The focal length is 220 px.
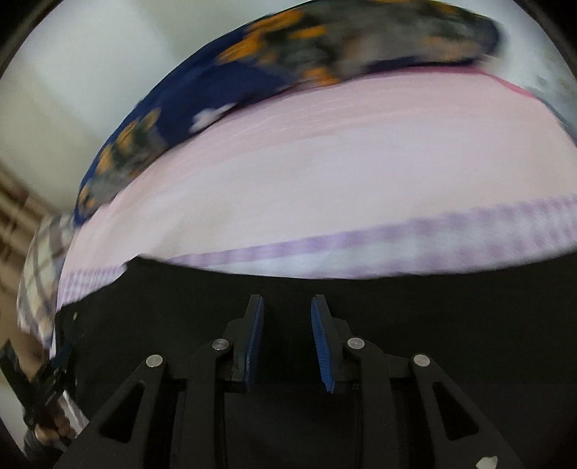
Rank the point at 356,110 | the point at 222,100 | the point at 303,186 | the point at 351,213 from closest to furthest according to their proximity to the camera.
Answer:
the point at 351,213 < the point at 303,186 < the point at 356,110 < the point at 222,100

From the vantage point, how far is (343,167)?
0.164m

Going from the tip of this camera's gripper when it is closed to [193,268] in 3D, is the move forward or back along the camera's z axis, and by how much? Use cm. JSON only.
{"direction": "forward", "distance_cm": 3.9}

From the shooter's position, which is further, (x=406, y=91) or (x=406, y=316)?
(x=406, y=91)

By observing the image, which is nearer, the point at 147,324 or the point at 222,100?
the point at 147,324

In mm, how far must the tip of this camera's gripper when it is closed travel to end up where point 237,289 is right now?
39

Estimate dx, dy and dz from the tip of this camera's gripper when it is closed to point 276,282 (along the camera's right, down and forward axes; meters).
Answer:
(-0.008, -0.013, 0.008)

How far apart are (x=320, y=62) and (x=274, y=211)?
0.219 m

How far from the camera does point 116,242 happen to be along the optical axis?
26.7 cm

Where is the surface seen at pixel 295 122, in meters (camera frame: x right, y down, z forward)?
(0.008, -0.133, 0.217)

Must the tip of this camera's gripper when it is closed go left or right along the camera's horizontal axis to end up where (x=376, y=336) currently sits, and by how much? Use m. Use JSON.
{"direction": "right", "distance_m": 0.043}

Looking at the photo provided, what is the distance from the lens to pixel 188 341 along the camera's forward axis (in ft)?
0.434

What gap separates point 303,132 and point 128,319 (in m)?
0.250

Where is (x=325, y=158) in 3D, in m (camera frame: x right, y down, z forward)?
(0.032, -0.073, 0.176)

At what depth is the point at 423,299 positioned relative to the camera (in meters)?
0.099

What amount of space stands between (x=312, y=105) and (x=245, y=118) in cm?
9.6

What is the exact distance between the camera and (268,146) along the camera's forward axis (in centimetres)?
21.3

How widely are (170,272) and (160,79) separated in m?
0.433

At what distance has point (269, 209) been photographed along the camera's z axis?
172 mm

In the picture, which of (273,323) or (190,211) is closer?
(273,323)

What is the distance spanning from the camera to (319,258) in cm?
13.7

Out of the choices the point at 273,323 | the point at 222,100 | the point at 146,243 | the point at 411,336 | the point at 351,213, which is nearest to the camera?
the point at 411,336

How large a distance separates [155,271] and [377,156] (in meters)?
0.220

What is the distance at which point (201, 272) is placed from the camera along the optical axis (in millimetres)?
163

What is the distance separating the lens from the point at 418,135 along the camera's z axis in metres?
0.152

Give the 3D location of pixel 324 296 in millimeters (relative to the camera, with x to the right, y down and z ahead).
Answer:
(19, 27, 112)

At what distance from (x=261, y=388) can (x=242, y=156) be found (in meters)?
0.213
